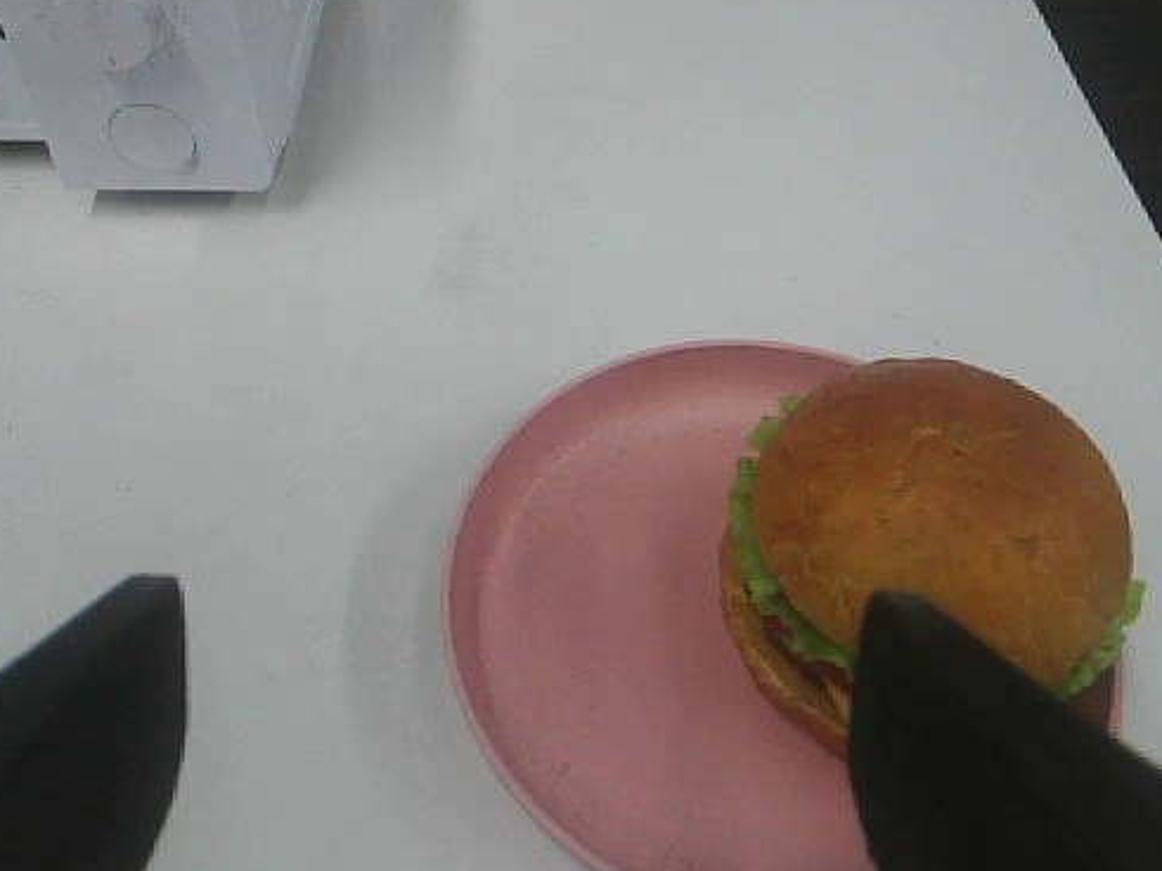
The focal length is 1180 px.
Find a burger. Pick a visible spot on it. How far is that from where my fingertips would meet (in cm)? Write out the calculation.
Where the fingertips would meet: at (534, 666), depth ~ 12.0 cm
Burger: at (931, 540), depth ~ 30.5 cm
Ahead = object depth - fingertip depth = 30.5 - 12.0 = 18.5 cm
Right of the fingertips ~ 10.2 cm
Down from the fingertips ~ 1.5 cm
Total distance = sqrt(ahead**2 + right**2 + down**2) = sqrt(18.5**2 + 10.2**2 + 1.5**2) = 21.2 cm
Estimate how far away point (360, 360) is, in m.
0.478
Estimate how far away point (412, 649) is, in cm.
39.1
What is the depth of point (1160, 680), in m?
0.381
